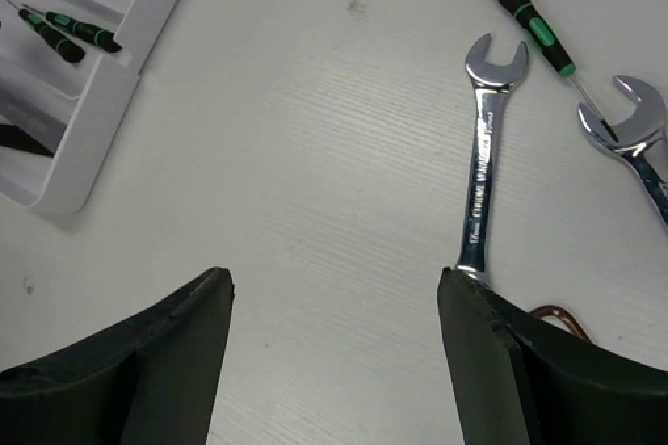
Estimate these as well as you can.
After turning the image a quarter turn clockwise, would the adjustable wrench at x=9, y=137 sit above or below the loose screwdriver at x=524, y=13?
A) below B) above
B
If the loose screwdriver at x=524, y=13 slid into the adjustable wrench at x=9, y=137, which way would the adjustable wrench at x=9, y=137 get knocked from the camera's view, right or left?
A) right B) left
B
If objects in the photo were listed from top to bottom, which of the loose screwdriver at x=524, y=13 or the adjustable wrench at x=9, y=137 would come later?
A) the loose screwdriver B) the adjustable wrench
B
